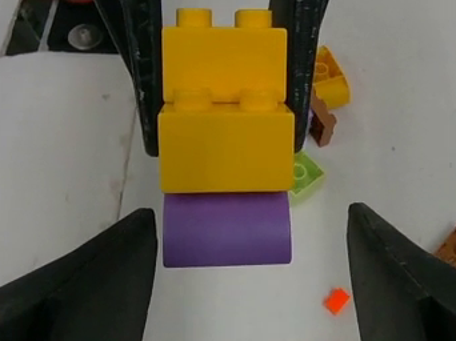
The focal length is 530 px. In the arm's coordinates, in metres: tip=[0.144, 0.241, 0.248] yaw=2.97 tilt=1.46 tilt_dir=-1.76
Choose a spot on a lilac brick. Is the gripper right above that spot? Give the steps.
Lilac brick: pixel (226, 229)
Going straight down, the gripper lands at: (252, 218)
Offset right in the picture ≈ -0.007 m
Offset up in the picture ≈ -0.011 m
Picture right, in the arm's axes = (cos(yaw), sin(yaw)) = (cos(2.97), sin(2.97)) = (-0.985, 0.171)
Picture up, in the arm's axes = (-sin(yaw), cos(yaw)) = (-0.171, -0.985)
Move = offset right · picture right + offset up · picture up = -0.007 · (-0.985, 0.171) + (-0.011) · (-0.171, -0.985) = (0.009, 0.010) m
New position = tip + move = (0.144, 0.241) + (0.009, 0.010) = (0.153, 0.251) m
Length of the move = √(0.009² + 0.010²) = 0.013 m
Lined up (within 0.02 m)? 0.013 < 0.02, so yes
